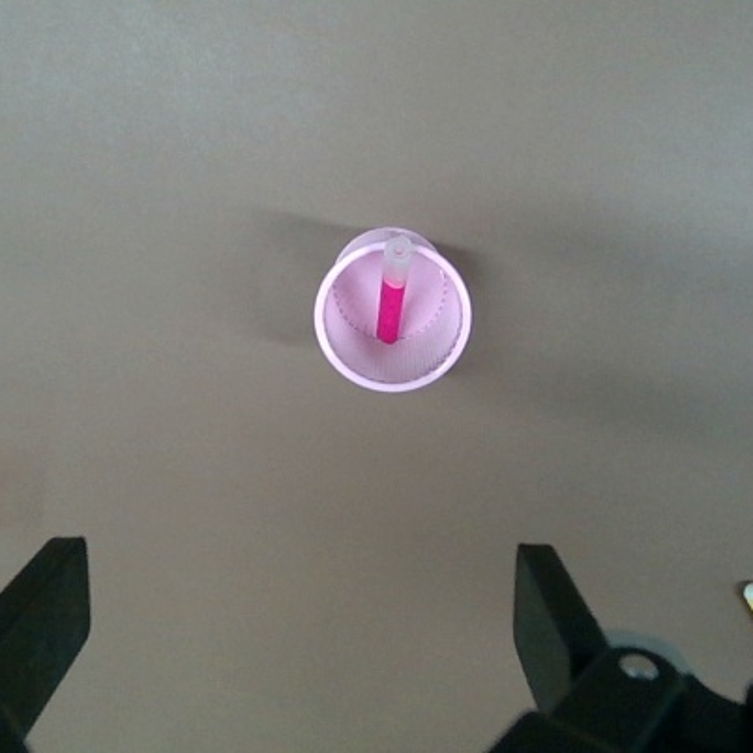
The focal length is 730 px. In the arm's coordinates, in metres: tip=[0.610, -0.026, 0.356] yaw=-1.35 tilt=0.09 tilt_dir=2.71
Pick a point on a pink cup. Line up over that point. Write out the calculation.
Pink cup: at (390, 311)
Where the gripper would land: (361, 319)
Gap right in the image ≈ 0.021 m
Gap up in the image ≈ 0.014 m
Image right, in the arm's axes = (cos(yaw), sin(yaw)) = (cos(-1.35), sin(-1.35)) = (0.219, -0.976)
Image up, in the arm's axes = (-sin(yaw), cos(yaw)) = (0.976, 0.219)
Move = gap right * image right + gap up * image up = 0.021 * (0.219, -0.976) + 0.014 * (0.976, 0.219) = (0.018, -0.017) m
Goal = tip + move = (0.610, -0.026) + (0.018, -0.017) = (0.628, -0.043) m
Length of the move = sqrt(0.018^2 + (-0.017)^2) = 0.025 m
Already lined up (within 0.02 m)? 0.025 >= 0.02, so no
